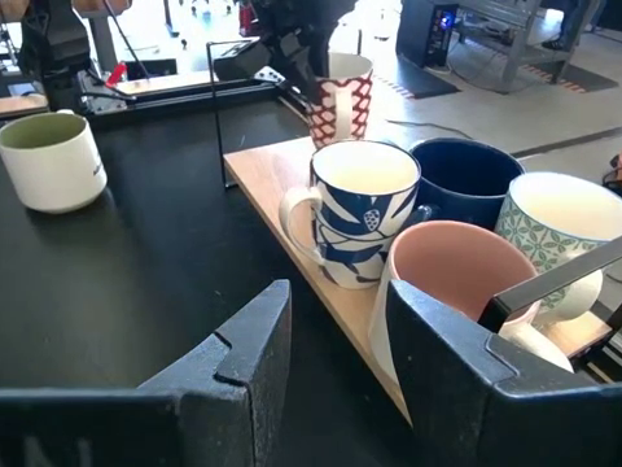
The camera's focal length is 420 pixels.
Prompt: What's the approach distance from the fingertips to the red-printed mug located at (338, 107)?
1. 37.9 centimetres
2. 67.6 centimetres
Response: 1

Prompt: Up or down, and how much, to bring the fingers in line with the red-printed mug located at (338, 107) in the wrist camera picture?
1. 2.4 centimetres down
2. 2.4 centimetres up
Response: 2

